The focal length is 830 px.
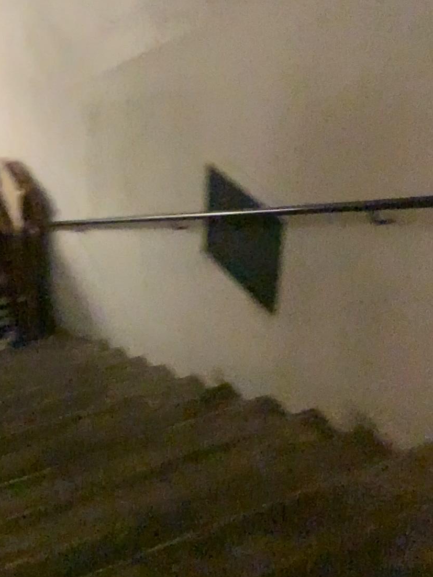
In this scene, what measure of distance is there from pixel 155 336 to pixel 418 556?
7.76 feet

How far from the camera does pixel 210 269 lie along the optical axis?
12.2ft

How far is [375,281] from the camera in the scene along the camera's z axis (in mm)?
2742

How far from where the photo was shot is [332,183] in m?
2.79

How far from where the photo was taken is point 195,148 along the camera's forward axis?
11.5 ft

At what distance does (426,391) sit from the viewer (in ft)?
8.74

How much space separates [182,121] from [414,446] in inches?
64.5

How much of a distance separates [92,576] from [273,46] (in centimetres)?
178

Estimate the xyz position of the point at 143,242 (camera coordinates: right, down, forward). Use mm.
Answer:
(-370, -234, 4218)

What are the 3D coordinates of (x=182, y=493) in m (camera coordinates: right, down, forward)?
(-0.11, 0.69, 2.86)

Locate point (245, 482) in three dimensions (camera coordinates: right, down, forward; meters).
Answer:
(0.10, 0.66, 2.87)

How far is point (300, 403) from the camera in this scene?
3324 mm

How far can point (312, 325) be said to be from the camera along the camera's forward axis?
10.2ft

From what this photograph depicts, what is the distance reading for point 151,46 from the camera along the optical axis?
140 inches

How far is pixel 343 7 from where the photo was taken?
2479mm
